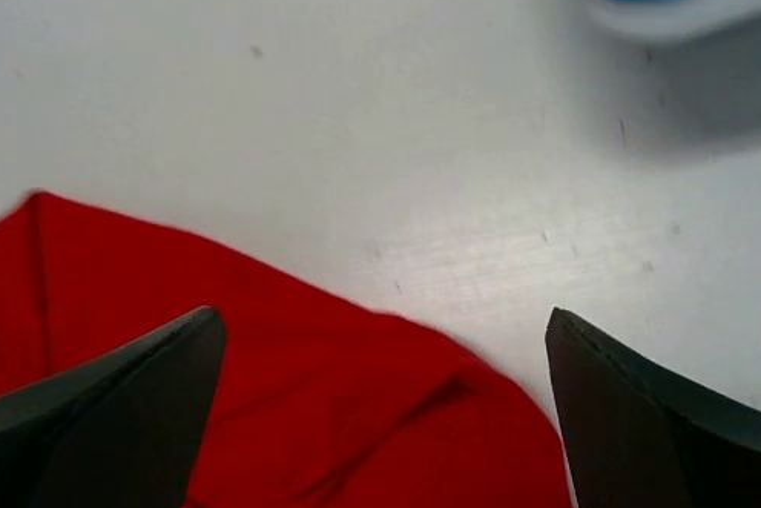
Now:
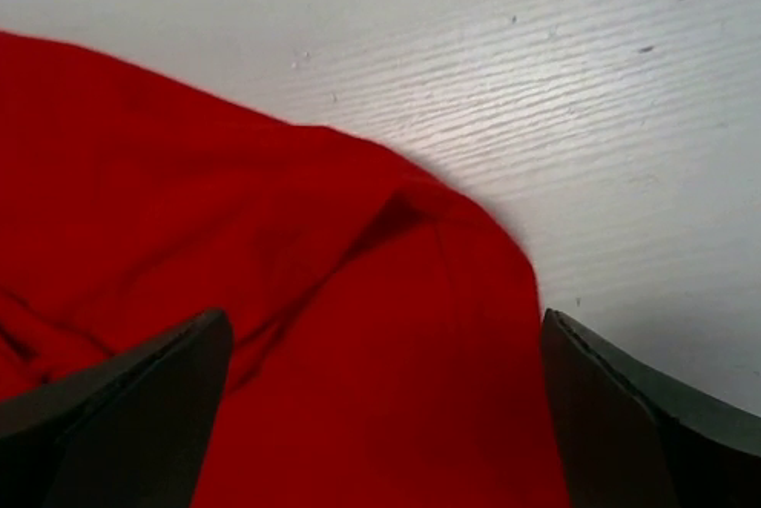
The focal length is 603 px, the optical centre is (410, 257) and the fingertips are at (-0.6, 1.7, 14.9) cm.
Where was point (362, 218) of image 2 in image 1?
[423, 390]
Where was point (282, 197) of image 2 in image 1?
[356, 368]
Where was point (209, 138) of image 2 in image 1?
[297, 315]
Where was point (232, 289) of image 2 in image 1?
[302, 443]
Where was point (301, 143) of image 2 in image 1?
[375, 324]
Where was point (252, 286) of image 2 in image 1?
[320, 441]
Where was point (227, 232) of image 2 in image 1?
[303, 393]
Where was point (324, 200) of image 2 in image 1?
[391, 373]
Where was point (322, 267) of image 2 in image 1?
[382, 428]
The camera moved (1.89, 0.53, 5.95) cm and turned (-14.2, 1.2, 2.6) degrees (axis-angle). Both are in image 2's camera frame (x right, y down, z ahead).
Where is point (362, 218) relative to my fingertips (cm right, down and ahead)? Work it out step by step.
Same point in image 1: (423, 390)
Lens distortion: small
Corrected for the turn = (423, 390) rotated by (14.2, -1.2, -2.6) degrees = (413, 238)
Shift in x = 413 - 362 = 51 px
Pixels from centre = 413 - 410 = 3 px
Depth = (focal length * move right - pixels from centre * move ahead) / shift = (603 * 1.89 - 3 * 5.95) / 51 = (1139.67 - 17.85) / 51 = 1121.82 / 51 = 22.0 cm
Right of the camera = (x - centre x) * depth / focal length = (362 - 410) * 22.0 / 603 = -1.8 cm
Down from the camera = (y - centre y) * depth / focal length = (218 - 257) * 22.0 / 603 = -1.4 cm
From the fingertips = (right, down, depth) - fingertips = (-1.8, -1.4, 22.0) - (-0.6, 1.7, 14.9) = (-1.2, -3.1, 7.1) cm
Would closing now pinch that exact spot? no
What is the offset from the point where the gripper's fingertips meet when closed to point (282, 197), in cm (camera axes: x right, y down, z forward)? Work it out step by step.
Same point in image 1: (356, 368)
Lens distortion: small
Corrected for the turn = (356, 368) rotated by (14.2, -1.2, -2.6) degrees = (346, 220)
Shift in x = 346 - 282 = 64 px
Pixels from centre = 346 - 410 = -64 px
Depth = (focal length * move right - pixels from centre * move ahead) / shift = (603 * 1.89 - (-64) * 5.95) / 64 = (1139.67 - (-380.8)) / 64 = 1520.47 / 64 = 23.8 cm
Right of the camera = (x - centre x) * depth / focal length = (282 - 410) * 23.8 / 603 = -5.1 cm
Down from the camera = (y - centre y) * depth / focal length = (197 - 257) * 23.8 / 603 = -2.4 cm
From the fingertips = (right, down, depth) - fingertips = (-5.1, -2.4, 23.8) - (-0.6, 1.7, 14.9) = (-4.5, -4.1, 8.9) cm
Would closing now pinch that exact spot? no
